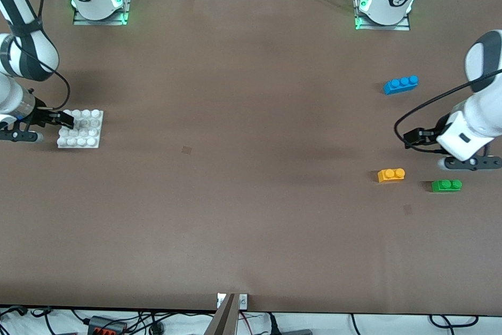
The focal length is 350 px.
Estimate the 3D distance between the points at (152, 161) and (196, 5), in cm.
60.1
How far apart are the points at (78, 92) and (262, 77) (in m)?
0.625
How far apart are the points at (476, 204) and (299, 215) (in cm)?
53.9
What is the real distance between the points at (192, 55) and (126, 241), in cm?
65.1
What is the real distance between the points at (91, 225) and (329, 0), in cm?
112.8
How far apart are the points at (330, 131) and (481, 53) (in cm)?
55.6
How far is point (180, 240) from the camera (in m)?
1.021
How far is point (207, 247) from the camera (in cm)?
101.5
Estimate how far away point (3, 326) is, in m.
0.952
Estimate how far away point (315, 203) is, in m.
1.054
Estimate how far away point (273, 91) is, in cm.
118.0
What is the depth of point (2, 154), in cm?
110.6
